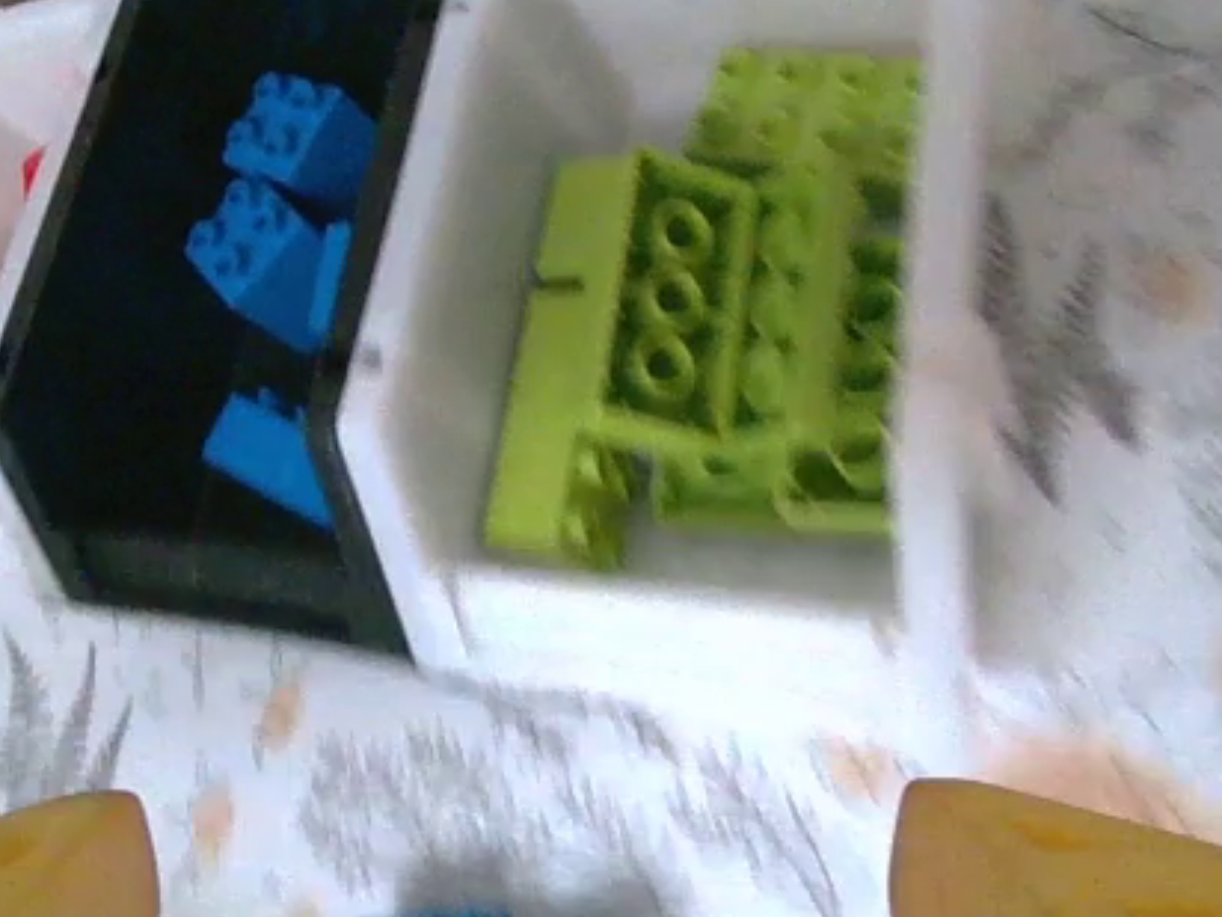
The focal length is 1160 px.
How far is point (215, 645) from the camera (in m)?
0.338
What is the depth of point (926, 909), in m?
0.087
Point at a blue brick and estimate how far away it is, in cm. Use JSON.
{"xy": [306, 137], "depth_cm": 33.5}
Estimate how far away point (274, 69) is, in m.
0.350
